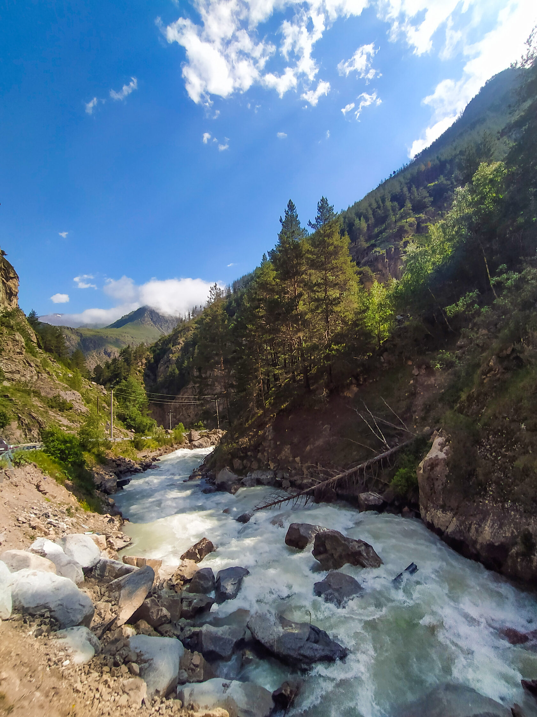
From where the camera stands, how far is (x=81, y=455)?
20031 millimetres

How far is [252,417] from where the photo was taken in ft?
96.1

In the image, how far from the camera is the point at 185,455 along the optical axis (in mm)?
39812

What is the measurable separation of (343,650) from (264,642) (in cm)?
168

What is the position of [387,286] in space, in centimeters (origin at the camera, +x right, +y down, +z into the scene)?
(1444, -874, 3709)

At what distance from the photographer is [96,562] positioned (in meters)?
9.14

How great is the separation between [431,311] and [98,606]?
991 inches

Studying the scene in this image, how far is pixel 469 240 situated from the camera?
77.4ft

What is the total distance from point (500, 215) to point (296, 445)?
2107 cm

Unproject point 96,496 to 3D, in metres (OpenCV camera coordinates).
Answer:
(-9.93, 7.94, 17.61)

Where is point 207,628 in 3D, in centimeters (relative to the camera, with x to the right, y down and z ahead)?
(-147, 651, 739)

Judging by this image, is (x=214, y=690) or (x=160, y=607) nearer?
(x=214, y=690)

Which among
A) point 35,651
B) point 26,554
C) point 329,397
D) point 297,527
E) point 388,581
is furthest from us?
point 329,397

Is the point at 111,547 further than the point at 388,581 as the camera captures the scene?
Yes

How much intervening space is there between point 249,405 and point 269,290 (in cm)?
1147

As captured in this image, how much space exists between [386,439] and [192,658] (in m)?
14.0

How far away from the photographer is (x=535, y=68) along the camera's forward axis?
1462 centimetres

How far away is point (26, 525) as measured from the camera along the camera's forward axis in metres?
10.5

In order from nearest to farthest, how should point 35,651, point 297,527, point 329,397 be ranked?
point 35,651 → point 297,527 → point 329,397

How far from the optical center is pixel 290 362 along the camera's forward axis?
30266mm

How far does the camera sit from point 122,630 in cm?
656

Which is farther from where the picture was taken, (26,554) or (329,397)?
(329,397)

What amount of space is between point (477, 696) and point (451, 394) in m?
10.8
